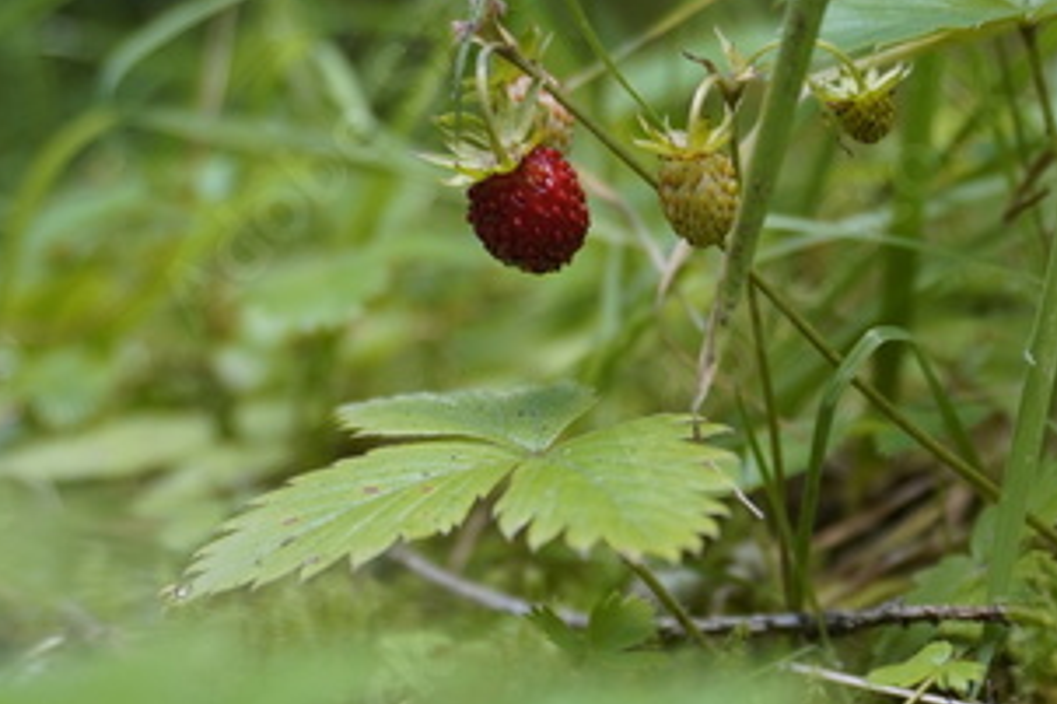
Operator: How far would I have to move to get from the serrated strawberry leaf seen at (351, 513) to the spot at pixel (554, 495) in a straight line?
Robot: About 0.020m apart.
Operator: How far away from the viewer does the green leaf seen at (470, 467) sit?
Robot: It's roughly 0.259m from the lens.
Operator: So how far is the ripe red strawberry seen at (533, 211) from the green leaf seen at (470, 467)?
Robot: approx 0.025m
Operator: Estimate how far the spot at pixel (537, 236) lies from the spot at pixel (715, 229) in the physical scene.
Robot: Best guess: 0.017m.
